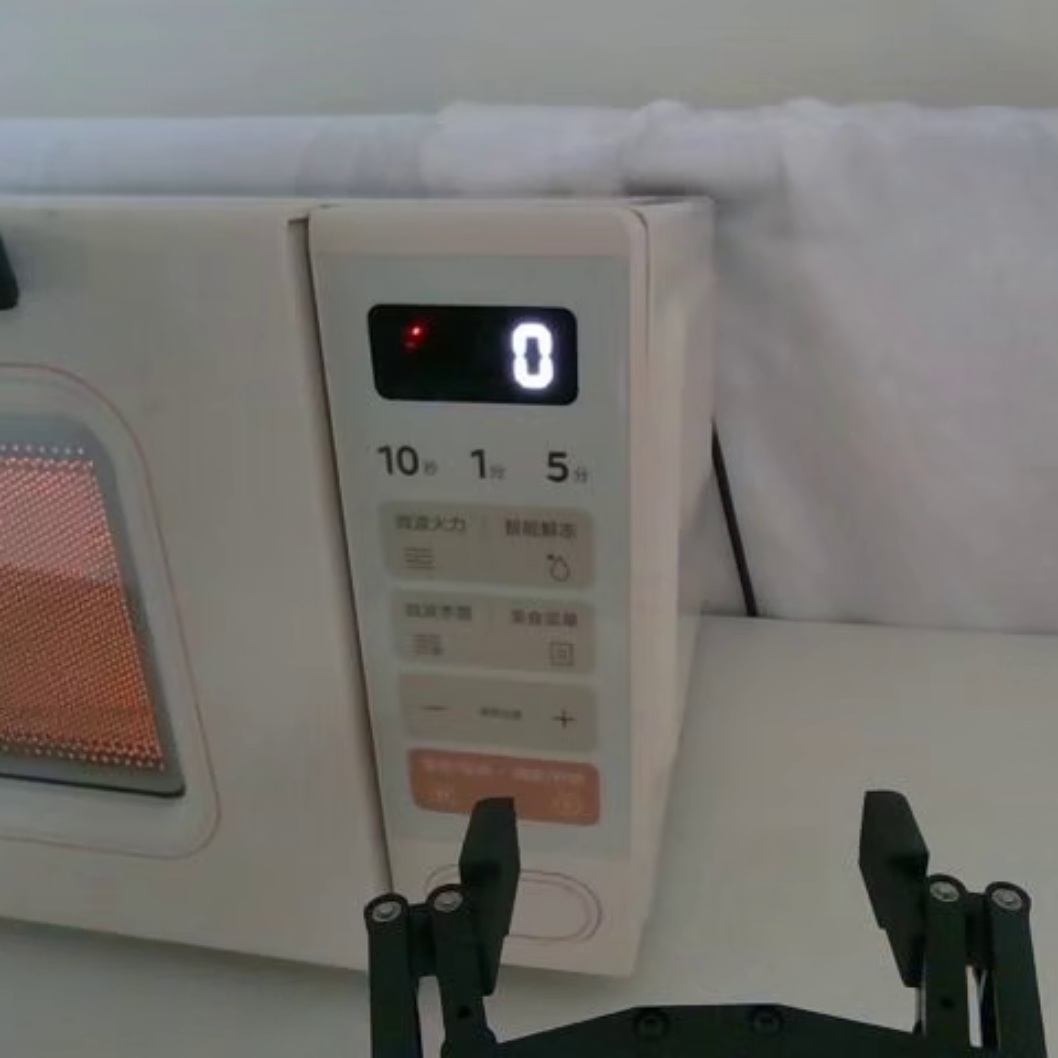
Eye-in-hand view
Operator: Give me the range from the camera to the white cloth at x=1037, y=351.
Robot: approximately 47.1 cm
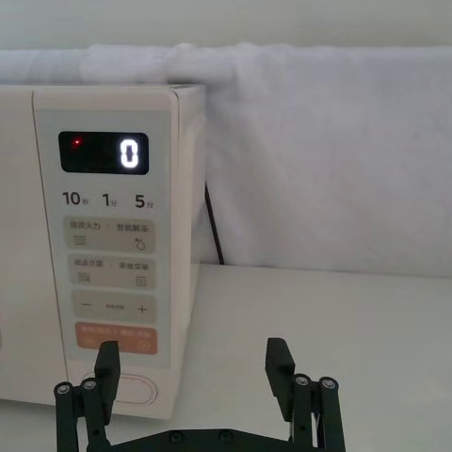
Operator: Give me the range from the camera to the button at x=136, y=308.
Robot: approximately 24.9 cm
